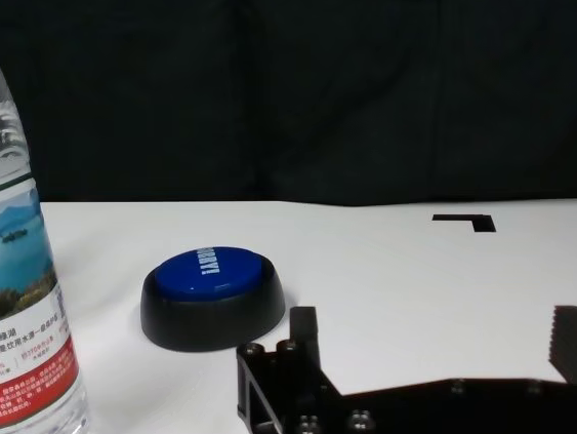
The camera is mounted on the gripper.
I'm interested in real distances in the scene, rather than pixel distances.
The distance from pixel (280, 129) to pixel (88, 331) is 27.5 centimetres.
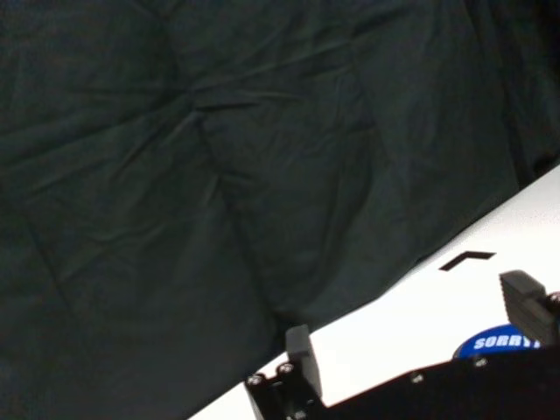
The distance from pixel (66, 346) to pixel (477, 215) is 48.4 centimetres.
